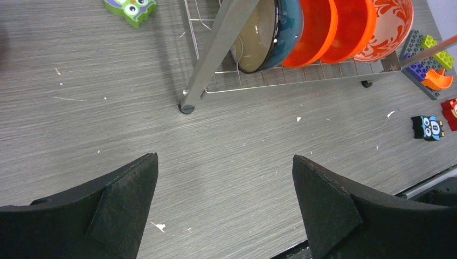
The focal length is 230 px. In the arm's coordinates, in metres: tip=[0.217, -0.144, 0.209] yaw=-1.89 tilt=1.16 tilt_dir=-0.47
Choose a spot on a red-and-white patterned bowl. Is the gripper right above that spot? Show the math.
Red-and-white patterned bowl: pixel (402, 15)
Going straight down, the gripper lands at: (181, 177)
Error right in the image ≈ 0.289 m
Error up in the image ≈ 0.229 m
Image right, in the arm's axes = (cos(yaw), sin(yaw)) = (cos(-1.89), sin(-1.89)) = (-0.314, -0.949)
Image up, in the arm's axes = (-sin(yaw), cos(yaw)) = (0.949, -0.314)
Move = error right × image right + error up × image up = 0.289 × (-0.314, -0.949) + 0.229 × (0.949, -0.314) = (0.127, -0.346) m
Goal = tip + move = (0.217, -0.144) + (0.127, -0.346) = (0.344, -0.490) m
Distance to move = √(0.127² + (-0.346)²) = 0.369 m
Lined up (within 0.02 m)? 0.369 ≥ 0.02, so no
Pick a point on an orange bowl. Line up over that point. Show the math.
Orange bowl: pixel (318, 40)
Going straight down, the gripper lands at: (181, 177)
Error right in the image ≈ 0.147 m
Error up in the image ≈ 0.167 m
Image right, in the arm's axes = (cos(yaw), sin(yaw)) = (cos(-1.89), sin(-1.89)) = (-0.314, -0.949)
Image up, in the arm's axes = (-sin(yaw), cos(yaw)) = (0.949, -0.314)
Move = error right × image right + error up × image up = 0.147 × (-0.314, -0.949) + 0.167 × (0.949, -0.314) = (0.112, -0.192) m
Goal = tip + move = (0.217, -0.144) + (0.112, -0.192) = (0.329, -0.336) m
Distance to move = √(0.112² + (-0.192)²) = 0.222 m
Lined up before the move (within 0.02 m)? 0.222 ≥ 0.02, so no
